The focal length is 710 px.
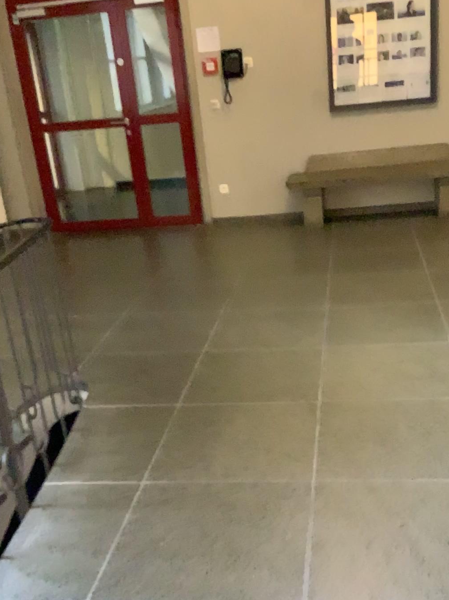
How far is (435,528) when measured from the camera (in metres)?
2.38

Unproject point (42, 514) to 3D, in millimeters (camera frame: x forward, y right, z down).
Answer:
(2705, -692, 816)

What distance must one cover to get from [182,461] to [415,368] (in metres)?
1.34

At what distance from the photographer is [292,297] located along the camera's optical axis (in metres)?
4.83

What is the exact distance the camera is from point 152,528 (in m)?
2.56

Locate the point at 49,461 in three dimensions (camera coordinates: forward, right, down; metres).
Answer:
(3.03, -0.74, 0.68)

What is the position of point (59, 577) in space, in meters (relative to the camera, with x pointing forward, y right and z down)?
(2.35, -0.55, 0.92)

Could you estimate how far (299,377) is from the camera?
143 inches

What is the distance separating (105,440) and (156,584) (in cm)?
103

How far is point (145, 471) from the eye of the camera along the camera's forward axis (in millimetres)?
2937

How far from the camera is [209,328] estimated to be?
4481mm

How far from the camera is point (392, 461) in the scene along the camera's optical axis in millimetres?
2799

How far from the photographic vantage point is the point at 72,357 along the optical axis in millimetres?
3474

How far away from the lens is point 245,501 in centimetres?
265
